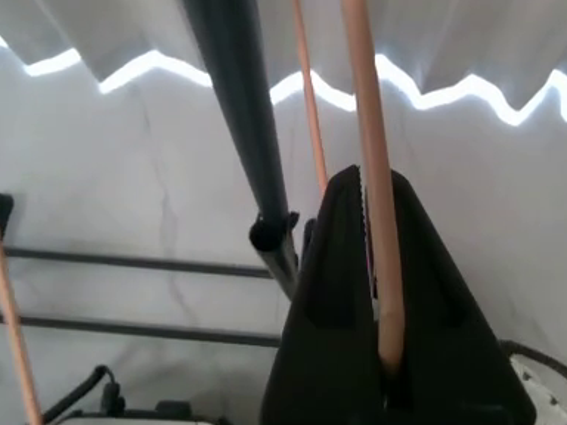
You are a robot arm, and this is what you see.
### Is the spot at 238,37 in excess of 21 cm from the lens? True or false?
False

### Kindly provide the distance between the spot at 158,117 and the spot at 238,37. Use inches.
42 in

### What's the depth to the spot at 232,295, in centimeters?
107 cm

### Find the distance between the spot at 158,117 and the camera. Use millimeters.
1158 mm

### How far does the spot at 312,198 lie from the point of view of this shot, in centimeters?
111 cm

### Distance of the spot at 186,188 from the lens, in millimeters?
1124 mm

